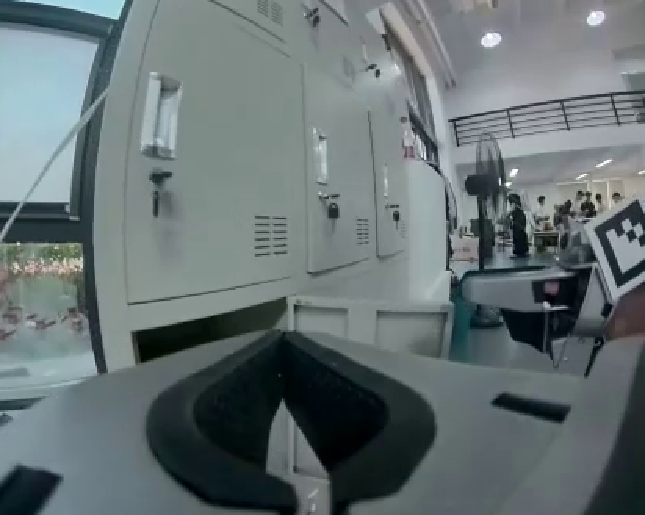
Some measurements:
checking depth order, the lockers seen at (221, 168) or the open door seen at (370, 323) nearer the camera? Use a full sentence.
The nearer to the camera, of the lockers seen at (221, 168) and the open door seen at (370, 323), is the lockers.
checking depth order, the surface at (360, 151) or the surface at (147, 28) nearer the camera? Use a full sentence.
The nearer to the camera, of the surface at (360, 151) and the surface at (147, 28), is the surface at (147, 28).
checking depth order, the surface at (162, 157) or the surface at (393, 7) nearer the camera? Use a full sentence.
The nearer to the camera, of the surface at (162, 157) and the surface at (393, 7), is the surface at (162, 157).
